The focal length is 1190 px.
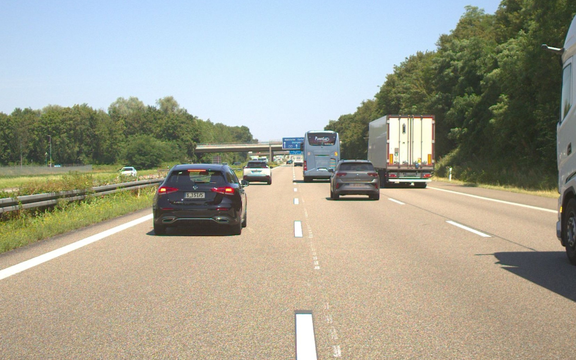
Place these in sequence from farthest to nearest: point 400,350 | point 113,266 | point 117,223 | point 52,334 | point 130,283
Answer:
1. point 117,223
2. point 113,266
3. point 130,283
4. point 52,334
5. point 400,350

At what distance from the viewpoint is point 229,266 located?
16.9 metres

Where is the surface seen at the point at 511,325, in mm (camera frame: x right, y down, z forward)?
(2058, 1332, 10935)

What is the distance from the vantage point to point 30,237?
68.3 feet

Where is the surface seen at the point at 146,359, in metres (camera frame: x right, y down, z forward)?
(-1.08, 1.35, 9.05)

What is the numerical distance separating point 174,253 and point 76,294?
5.92 metres

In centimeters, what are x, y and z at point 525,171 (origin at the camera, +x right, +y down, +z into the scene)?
(1424, -52, 7138)

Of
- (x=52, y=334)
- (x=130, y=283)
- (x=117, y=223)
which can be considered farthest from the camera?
(x=117, y=223)

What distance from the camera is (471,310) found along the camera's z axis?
1210 centimetres

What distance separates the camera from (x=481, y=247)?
20416 millimetres

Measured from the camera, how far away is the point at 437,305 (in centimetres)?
1248

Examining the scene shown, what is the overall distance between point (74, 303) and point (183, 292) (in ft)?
4.89

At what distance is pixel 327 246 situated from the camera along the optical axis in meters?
20.9

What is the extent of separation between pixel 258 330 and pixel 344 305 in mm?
2023

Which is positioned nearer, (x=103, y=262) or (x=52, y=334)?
(x=52, y=334)

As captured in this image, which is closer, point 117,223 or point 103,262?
point 103,262

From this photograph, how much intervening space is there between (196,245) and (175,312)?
909 centimetres

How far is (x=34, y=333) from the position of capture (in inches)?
405

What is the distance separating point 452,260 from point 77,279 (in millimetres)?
5850

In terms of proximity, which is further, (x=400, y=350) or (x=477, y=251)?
(x=477, y=251)

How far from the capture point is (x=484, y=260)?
1794 cm

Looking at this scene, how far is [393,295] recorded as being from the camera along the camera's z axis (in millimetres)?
13447

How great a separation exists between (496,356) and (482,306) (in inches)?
126
